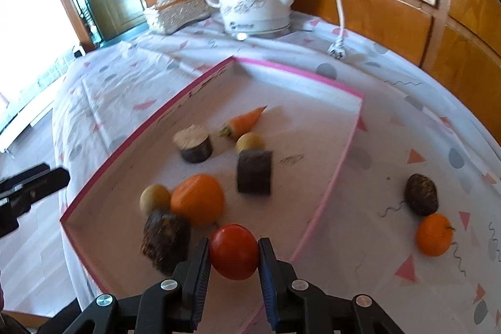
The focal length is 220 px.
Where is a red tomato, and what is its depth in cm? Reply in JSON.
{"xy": [234, 250], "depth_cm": 10.6}
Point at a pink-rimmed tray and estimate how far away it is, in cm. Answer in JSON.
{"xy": [289, 71], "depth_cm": 23.2}
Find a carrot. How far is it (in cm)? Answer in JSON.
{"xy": [244, 120], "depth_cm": 20.4}
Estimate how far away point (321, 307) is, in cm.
6.0
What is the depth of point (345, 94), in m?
0.206
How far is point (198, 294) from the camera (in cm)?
7.4
